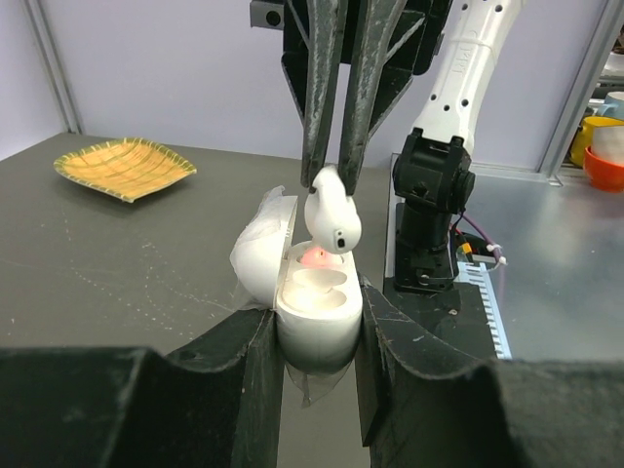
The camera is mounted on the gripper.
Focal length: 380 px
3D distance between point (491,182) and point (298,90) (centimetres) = 65
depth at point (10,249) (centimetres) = 48
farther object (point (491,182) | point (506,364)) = point (491,182)
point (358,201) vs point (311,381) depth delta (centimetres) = 52
